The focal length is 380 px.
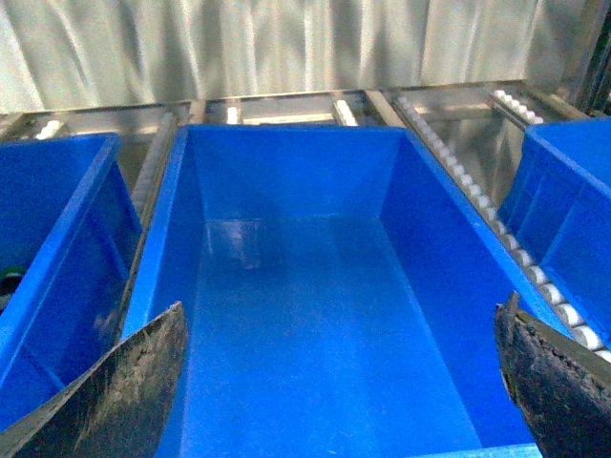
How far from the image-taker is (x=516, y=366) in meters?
0.090

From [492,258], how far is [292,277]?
0.954 feet

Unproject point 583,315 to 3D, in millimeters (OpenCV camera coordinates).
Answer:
(376, 110, 509)

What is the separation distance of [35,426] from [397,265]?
573mm

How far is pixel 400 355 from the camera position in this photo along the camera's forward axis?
476 millimetres

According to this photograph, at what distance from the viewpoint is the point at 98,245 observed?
454 millimetres

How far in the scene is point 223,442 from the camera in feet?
1.259

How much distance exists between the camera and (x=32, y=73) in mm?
917

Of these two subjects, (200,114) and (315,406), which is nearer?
(315,406)

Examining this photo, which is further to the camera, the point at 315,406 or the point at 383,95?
the point at 383,95

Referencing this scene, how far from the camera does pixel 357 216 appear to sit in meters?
0.700

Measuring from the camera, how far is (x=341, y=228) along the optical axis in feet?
2.201

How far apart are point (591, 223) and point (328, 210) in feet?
1.259

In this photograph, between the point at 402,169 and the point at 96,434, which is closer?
the point at 96,434

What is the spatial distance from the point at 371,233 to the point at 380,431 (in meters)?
0.339

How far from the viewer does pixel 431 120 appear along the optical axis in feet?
3.439

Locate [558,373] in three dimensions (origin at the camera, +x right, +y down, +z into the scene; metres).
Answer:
(0.051, 0.029, 0.077)

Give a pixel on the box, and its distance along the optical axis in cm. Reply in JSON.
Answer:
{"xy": [305, 287], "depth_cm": 56.3}
